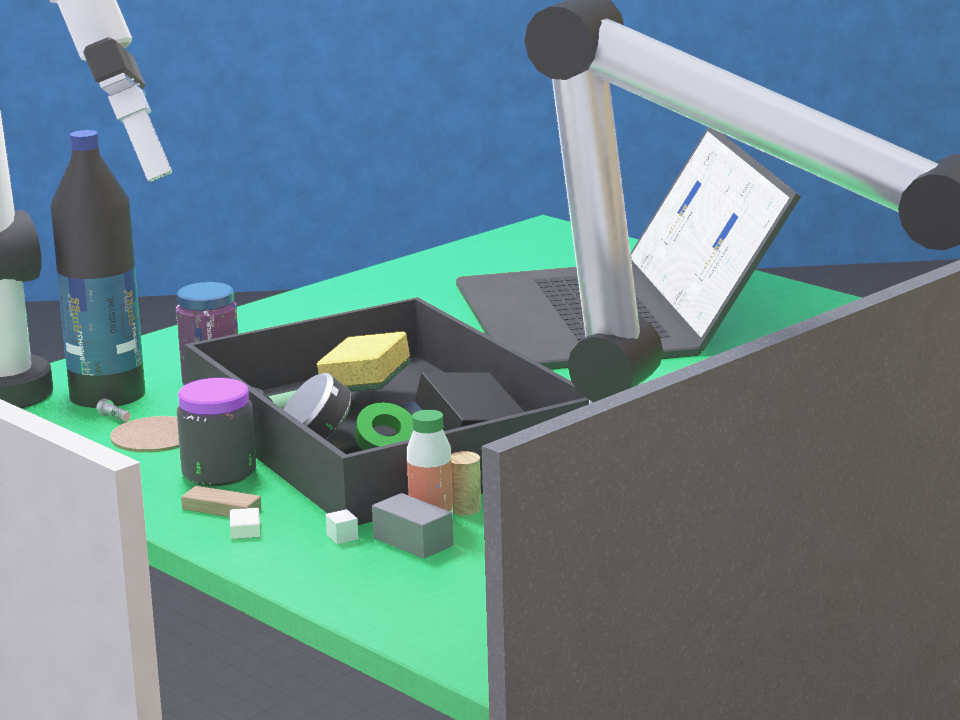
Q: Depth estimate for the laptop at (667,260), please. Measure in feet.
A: About 9.1 feet
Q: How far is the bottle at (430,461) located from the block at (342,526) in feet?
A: About 0.3 feet
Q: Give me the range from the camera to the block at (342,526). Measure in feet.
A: About 6.9 feet
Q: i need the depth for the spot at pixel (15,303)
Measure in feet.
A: About 8.0 feet
